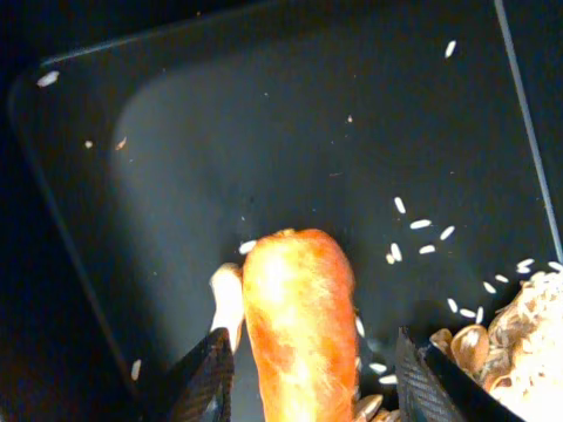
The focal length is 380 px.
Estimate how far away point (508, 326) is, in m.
0.144
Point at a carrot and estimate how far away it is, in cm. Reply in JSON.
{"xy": [292, 317], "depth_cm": 10.0}
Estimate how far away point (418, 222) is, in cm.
14.0
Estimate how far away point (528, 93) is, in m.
0.143
